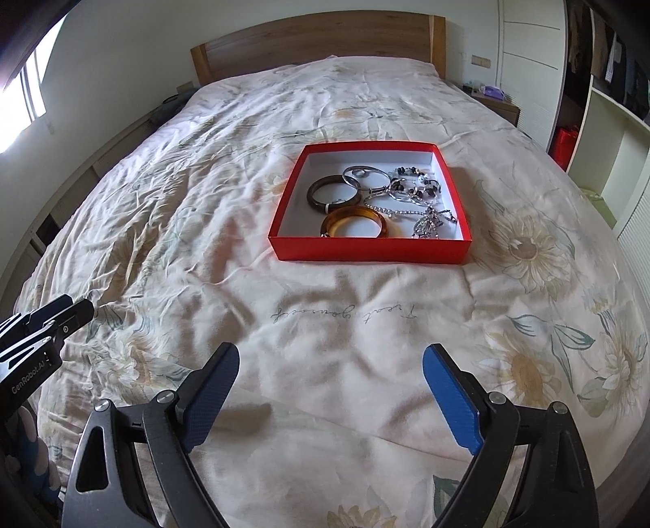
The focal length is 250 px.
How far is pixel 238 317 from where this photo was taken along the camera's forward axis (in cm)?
23.7

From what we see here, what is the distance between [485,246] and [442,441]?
216 millimetres

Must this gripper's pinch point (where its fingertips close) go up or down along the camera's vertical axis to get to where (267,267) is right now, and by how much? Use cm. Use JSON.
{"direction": "up", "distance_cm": 4.8}

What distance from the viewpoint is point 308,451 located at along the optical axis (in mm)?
146

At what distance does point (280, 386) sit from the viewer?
0.185m

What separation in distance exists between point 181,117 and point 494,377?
61.83 inches

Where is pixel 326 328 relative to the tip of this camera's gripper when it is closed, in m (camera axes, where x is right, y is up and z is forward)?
(-0.005, -0.008, 0.084)

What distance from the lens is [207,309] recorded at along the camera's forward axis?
237 mm

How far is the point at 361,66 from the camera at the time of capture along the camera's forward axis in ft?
3.279

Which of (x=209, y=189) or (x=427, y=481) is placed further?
(x=209, y=189)

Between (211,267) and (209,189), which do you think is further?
(209,189)

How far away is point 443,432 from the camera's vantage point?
0.439ft

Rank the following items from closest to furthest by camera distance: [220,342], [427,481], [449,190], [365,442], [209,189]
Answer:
[427,481] < [365,442] < [220,342] < [449,190] < [209,189]

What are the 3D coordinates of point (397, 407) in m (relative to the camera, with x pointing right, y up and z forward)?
(0.047, -0.092, 0.155)

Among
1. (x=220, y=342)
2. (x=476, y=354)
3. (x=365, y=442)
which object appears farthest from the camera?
(x=220, y=342)

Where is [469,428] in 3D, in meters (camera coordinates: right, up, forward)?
(0.044, -0.048, 0.060)

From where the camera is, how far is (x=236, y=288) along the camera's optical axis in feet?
0.845

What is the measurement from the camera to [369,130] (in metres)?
0.448

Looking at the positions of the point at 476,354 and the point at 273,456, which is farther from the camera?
the point at 476,354

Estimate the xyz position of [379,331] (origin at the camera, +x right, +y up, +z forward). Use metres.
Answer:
(0.040, -0.046, 0.203)

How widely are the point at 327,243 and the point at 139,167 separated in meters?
0.775

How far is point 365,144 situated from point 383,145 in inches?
1.08

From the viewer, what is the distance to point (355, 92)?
0.713 metres

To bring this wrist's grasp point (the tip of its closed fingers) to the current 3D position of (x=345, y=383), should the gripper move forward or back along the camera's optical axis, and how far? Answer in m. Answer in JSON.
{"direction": "forward", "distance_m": 0.048}

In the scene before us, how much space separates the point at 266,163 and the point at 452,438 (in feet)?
1.537

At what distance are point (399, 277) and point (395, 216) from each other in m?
0.096

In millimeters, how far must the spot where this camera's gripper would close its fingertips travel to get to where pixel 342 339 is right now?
78
